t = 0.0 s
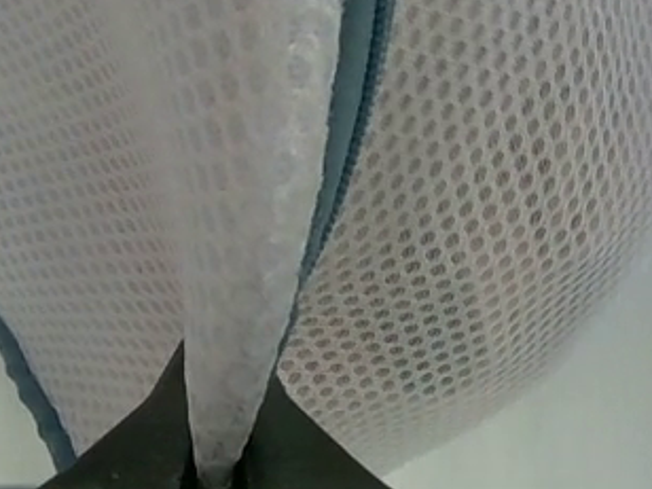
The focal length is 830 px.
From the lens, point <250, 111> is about 9 centimeters away.
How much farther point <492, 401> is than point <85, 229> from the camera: 3 centimeters.
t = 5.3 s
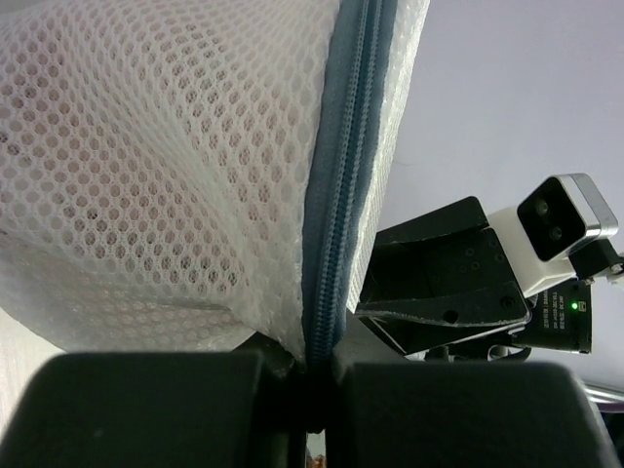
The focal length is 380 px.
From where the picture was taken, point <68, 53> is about 12 centimeters away.
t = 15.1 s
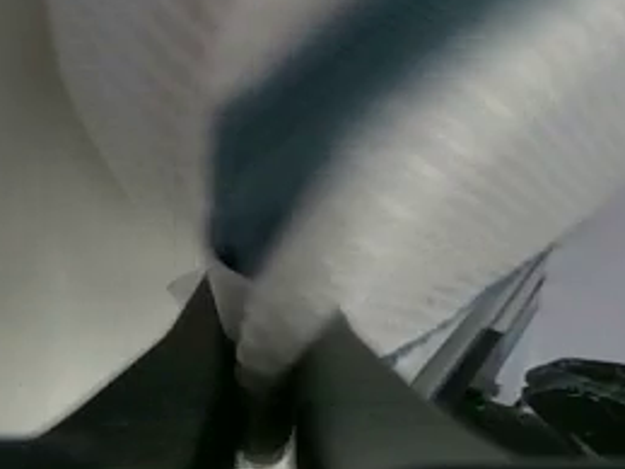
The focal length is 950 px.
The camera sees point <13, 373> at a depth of 16 centimeters.
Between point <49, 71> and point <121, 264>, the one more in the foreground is point <49, 71>.
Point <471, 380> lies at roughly 53 centimeters from the camera.
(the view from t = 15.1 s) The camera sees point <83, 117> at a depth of 15 centimeters.
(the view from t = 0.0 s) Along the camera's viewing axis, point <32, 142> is 15 centimeters out.
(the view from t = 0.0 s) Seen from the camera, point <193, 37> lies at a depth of 9 centimeters.
